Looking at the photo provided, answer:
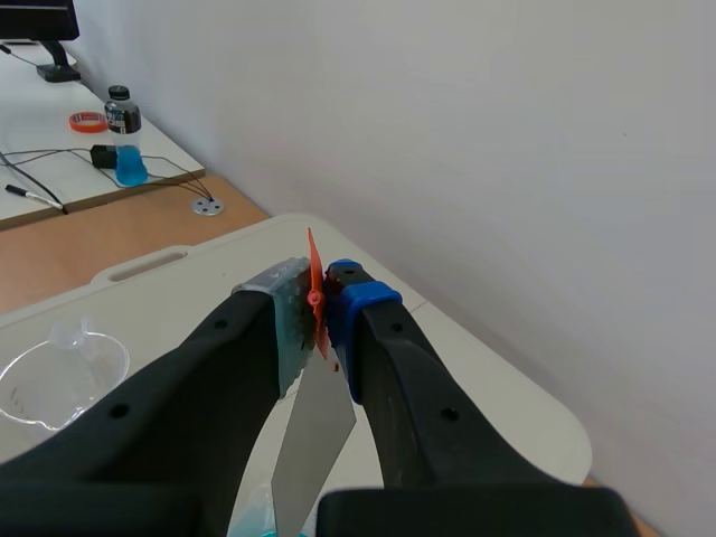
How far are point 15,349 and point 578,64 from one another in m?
0.69

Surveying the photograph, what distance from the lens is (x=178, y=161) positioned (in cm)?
114.0

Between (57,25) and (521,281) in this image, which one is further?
(57,25)

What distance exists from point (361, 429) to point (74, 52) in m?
1.70

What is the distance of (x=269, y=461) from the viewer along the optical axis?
41.5cm

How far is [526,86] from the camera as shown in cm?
55.8

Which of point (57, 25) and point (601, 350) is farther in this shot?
point (57, 25)

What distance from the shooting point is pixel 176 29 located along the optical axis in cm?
103.1

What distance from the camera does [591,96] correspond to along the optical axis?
1.683 feet

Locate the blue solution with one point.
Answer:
(250, 524)

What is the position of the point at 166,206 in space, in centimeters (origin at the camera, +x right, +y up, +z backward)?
(-46.1, 13.9, -101.2)

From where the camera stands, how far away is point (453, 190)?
0.69 m

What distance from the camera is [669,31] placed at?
17.50 inches

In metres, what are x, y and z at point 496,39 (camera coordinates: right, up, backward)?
(0.170, 0.293, -0.560)

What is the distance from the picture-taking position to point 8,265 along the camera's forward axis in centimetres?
79.5

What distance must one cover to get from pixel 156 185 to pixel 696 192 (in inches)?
41.71

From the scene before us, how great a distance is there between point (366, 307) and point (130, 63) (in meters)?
1.46

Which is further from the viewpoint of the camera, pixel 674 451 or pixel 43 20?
pixel 43 20
